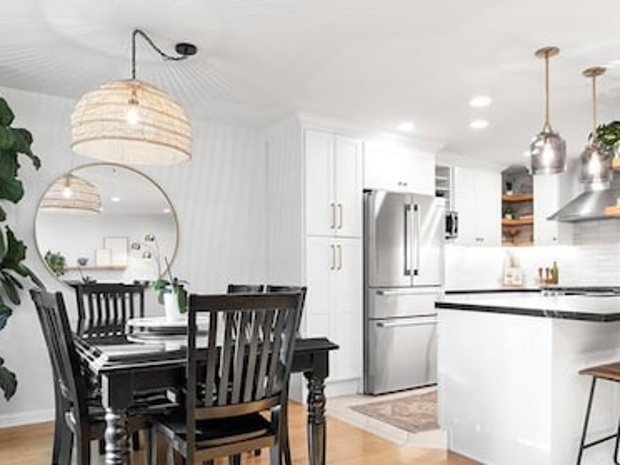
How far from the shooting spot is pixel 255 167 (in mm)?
4961

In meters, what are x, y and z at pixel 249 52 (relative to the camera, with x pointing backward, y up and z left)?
(-3.25, 1.06, 0.36)

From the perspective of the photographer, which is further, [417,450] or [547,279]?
[547,279]

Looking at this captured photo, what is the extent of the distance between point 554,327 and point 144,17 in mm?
2578

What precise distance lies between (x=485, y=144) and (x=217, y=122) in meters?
2.71

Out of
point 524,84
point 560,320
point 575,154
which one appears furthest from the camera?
point 575,154

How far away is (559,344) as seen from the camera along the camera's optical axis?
270 centimetres

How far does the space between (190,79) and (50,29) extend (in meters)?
0.97

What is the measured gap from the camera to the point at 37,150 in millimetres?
3926

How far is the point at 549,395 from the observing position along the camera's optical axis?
267 cm

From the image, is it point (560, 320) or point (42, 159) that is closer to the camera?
point (560, 320)

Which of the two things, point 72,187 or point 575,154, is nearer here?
point 72,187

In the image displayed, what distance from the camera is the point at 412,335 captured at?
16.1 ft

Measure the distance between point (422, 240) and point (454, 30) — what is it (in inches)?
95.3

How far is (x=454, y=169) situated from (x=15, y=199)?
4.41m

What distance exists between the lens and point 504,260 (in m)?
6.74

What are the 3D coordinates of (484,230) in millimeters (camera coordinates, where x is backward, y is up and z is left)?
(-6261, 11, -2002)

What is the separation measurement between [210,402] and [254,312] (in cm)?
38

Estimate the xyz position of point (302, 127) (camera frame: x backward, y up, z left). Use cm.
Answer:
(-457, 87, 6)

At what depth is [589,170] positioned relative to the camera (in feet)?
11.1

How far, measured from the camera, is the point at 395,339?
4793 mm

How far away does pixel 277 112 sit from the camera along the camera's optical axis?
4.46 meters

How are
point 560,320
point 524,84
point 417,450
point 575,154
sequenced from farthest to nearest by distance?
point 575,154, point 524,84, point 417,450, point 560,320
